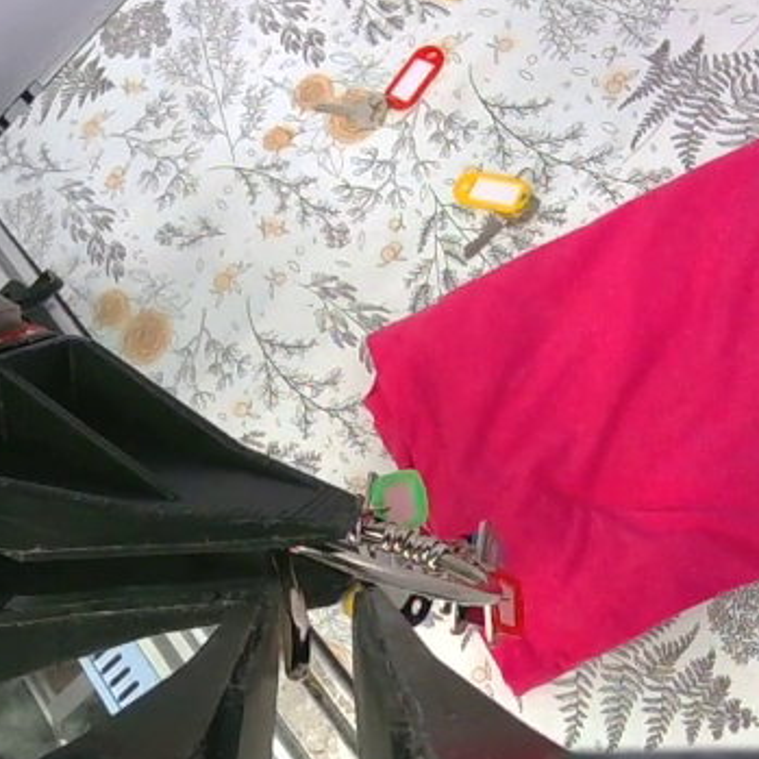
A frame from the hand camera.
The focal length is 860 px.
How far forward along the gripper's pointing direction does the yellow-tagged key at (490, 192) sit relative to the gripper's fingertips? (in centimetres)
38.3
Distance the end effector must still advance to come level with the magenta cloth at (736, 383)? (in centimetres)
23.0
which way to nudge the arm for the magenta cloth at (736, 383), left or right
right
